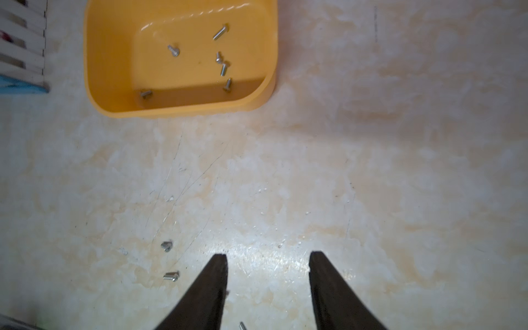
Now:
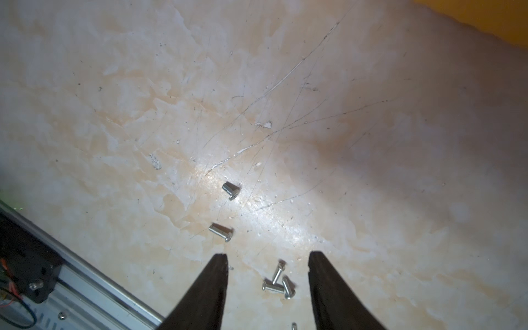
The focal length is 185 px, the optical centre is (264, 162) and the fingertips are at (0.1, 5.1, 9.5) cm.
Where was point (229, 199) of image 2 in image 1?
[168, 252]
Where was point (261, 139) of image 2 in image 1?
[171, 208]
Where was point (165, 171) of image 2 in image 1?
[131, 253]
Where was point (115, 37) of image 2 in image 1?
[87, 193]
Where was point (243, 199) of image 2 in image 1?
[176, 248]
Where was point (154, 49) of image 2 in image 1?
[107, 189]
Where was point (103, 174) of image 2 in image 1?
[98, 275]
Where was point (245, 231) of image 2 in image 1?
[185, 269]
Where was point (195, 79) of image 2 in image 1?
[130, 194]
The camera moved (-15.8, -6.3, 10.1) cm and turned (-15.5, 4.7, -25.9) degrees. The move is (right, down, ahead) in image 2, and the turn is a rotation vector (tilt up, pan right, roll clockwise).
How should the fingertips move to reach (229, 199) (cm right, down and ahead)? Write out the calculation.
Same point in image 1: (168, 252)
Lens distortion: small
Corrected for the turn = (168, 252) rotated by (15.5, -4.7, 25.9) degrees = (135, 148)
Disparity in x = 135 - 229 = -94 px
Pixels from centre = 135 - 264 = -129 px
Depth = (focal length · move right - pixels from centre · move ahead) / disparity = (185 · (-15.8) - (-129) · 10.1) / (-94) = (-2923 - (-1302.9)) / (-94) = -1620.1 / (-94) = 17.2 cm
Right of the camera ≈ -3.3 cm
Down from the camera ≈ 3.1 cm
Offset = (right, down, depth) - fingertips = (-3.3, 3.1, 17.2) - (0.1, 5.1, 9.5) = (-3.4, -2.0, 7.7) cm
If I closed now, would that point be between the fingertips? no
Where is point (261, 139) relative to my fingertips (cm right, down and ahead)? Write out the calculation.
Same point in image 1: (171, 208)
Lens distortion: small
Corrected for the turn = (171, 208) rotated by (15.5, -4.7, 25.9) degrees = (151, 109)
Disparity in x = 151 - 261 = -110 px
Pixels from centre = 151 - 264 = -113 px
Depth = (focal length · move right - pixels from centre · move ahead) / disparity = (185 · (-15.8) - (-113) · 10.1) / (-110) = (-2923 - (-1141.3)) / (-110) = -1781.7 / (-110) = 16.2 cm
Right of the camera = (x - centre x) · depth / focal length = (261 - 264) · 16.2 / 185 = -0.3 cm
Down from the camera = (y - centre y) · depth / focal length = (139 - 162) · 16.2 / 185 = -2.0 cm
Offset = (right, down, depth) - fingertips = (-0.3, -2.0, 16.2) - (0.1, 5.1, 9.5) = (-0.4, -7.1, 6.7) cm
If I closed now, would that point be between the fingertips? no
